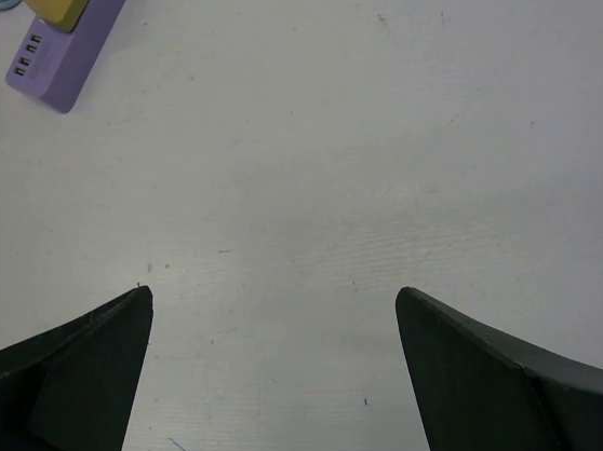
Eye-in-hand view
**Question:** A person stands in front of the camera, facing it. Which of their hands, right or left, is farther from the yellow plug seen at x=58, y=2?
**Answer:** left

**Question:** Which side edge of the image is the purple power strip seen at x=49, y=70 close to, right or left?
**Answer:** left

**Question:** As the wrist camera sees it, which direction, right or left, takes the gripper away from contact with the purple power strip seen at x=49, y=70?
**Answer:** right

